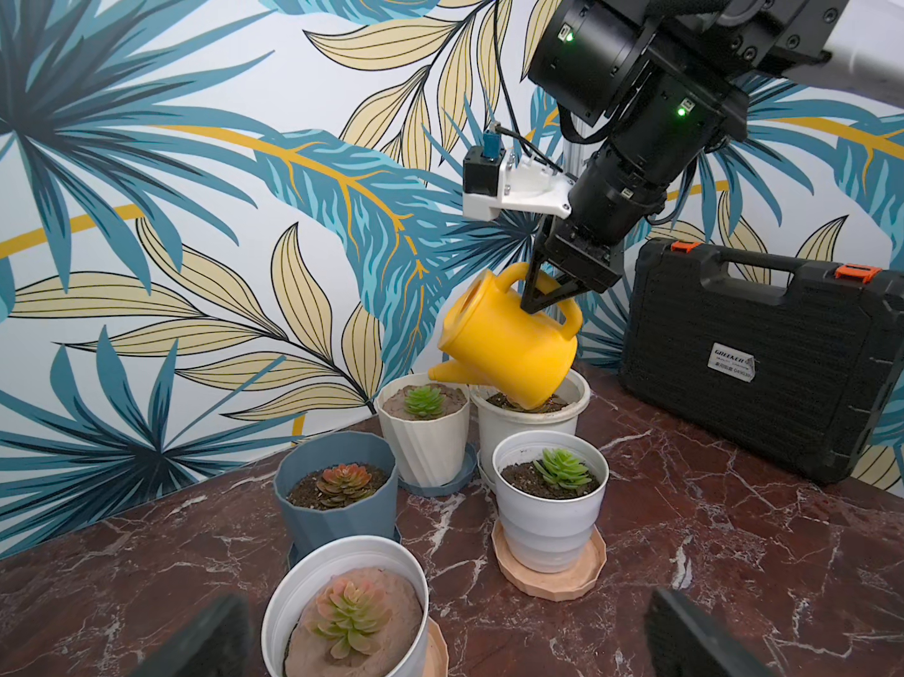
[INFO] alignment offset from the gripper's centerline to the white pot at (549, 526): 0.107 m right; 0.247 m down.
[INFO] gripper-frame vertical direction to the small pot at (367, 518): Down.
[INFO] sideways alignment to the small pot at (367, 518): 0.083 m left.
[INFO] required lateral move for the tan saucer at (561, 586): Right.
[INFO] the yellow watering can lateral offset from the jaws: 0.064 m right.
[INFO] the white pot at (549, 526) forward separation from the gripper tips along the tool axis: 0.261 m.
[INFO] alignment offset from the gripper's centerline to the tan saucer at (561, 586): 0.129 m right; 0.327 m down.
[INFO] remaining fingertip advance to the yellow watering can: 0.316 m.
